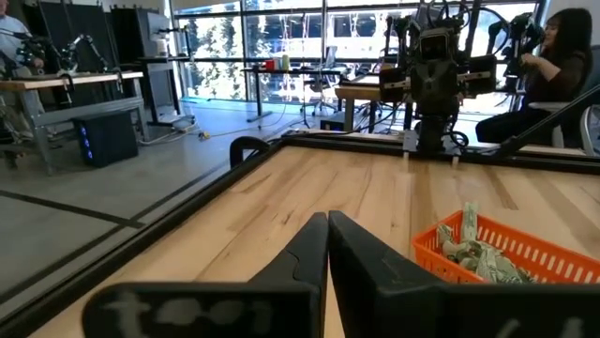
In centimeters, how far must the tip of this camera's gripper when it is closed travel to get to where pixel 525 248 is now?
31.5

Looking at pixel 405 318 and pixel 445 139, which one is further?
pixel 445 139

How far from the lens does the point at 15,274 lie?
1613mm

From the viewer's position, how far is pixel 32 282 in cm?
155.9

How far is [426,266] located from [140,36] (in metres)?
4.53

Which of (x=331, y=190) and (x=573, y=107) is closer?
(x=331, y=190)

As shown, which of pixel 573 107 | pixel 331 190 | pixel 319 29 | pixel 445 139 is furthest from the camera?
pixel 319 29

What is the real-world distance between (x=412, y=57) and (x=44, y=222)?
2600mm

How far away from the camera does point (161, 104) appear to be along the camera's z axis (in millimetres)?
4288

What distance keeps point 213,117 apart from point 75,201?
8.754 ft

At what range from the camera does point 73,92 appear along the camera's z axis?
3.14 metres

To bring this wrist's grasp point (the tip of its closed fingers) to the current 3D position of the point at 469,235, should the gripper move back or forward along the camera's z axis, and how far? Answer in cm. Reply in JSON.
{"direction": "forward", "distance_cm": 22.2}

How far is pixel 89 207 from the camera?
2.29m

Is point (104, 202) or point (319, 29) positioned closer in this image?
point (104, 202)

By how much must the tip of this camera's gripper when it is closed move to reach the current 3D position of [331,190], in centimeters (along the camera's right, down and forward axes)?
(4.3, 1.4, 44.4)

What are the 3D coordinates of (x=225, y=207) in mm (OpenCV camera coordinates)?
(-125, 57, 496)

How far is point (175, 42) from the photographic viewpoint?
15.148 feet

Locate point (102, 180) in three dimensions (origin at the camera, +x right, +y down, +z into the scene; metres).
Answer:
(-1.843, 0.079, 2.780)

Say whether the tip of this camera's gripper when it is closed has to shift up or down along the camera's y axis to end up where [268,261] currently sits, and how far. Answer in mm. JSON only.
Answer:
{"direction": "down", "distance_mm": 89}

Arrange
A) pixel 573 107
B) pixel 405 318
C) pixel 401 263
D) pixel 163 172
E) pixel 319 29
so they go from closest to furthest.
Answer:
pixel 405 318 → pixel 401 263 → pixel 573 107 → pixel 163 172 → pixel 319 29

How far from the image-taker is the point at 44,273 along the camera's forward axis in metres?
1.61

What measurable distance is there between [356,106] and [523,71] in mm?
1381

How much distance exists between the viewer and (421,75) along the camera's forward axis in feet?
1.68

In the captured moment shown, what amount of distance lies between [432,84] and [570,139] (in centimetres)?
211.5

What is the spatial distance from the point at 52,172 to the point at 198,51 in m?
2.96

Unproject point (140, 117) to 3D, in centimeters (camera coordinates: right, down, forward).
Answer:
(-196.7, -65.9, 366.5)

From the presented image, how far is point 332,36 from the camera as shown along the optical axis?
445.1cm
